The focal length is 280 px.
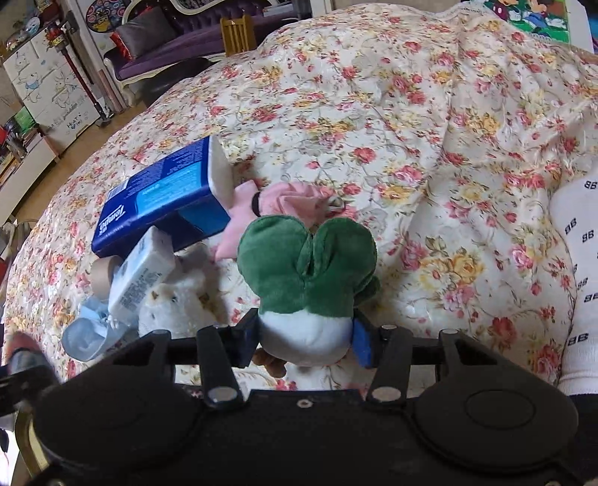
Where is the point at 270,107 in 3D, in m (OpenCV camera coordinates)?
(-0.055, -0.207, 0.375)

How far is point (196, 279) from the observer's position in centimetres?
20.8

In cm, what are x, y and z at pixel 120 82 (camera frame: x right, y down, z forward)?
(-138.2, -122.7, 145.3)

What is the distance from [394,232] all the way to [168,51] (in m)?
1.677

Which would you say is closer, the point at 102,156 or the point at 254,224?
the point at 254,224

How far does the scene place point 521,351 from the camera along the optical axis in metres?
0.146

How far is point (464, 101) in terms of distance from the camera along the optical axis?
0.968 ft

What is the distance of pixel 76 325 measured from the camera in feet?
0.597

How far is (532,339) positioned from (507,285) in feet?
0.156

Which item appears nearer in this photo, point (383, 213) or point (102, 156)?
point (383, 213)

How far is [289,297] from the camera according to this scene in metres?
0.116

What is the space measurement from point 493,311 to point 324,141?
0.782ft

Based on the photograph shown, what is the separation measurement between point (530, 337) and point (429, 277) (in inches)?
3.86

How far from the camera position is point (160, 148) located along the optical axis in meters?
0.379

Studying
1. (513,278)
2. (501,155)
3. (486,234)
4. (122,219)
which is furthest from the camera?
(501,155)

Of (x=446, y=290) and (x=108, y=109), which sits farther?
(x=108, y=109)

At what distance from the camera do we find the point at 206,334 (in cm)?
8.7

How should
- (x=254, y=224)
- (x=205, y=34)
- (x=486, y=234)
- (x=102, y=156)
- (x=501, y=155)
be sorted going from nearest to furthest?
(x=254, y=224), (x=486, y=234), (x=501, y=155), (x=102, y=156), (x=205, y=34)

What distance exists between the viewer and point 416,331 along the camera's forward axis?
0.169 meters

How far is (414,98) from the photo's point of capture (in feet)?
1.090

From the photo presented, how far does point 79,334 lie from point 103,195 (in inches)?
10.12

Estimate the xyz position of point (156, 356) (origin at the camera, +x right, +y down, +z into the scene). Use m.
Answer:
(-0.045, 0.032, 0.070)

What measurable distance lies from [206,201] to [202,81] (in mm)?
460
